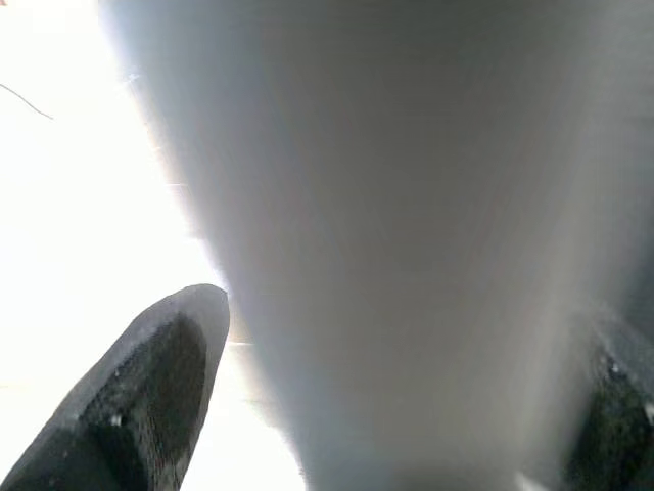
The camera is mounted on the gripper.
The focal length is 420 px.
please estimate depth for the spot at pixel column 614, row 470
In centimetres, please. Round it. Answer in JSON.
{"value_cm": 7}
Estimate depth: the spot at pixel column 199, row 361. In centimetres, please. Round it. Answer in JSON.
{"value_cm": 8}
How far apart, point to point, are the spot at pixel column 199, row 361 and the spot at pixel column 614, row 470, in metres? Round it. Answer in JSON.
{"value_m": 0.08}
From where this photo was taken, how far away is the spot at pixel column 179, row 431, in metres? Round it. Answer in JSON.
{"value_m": 0.07}
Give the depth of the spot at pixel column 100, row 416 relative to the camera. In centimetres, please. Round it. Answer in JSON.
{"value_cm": 6}
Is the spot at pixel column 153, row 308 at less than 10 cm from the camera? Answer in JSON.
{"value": true}
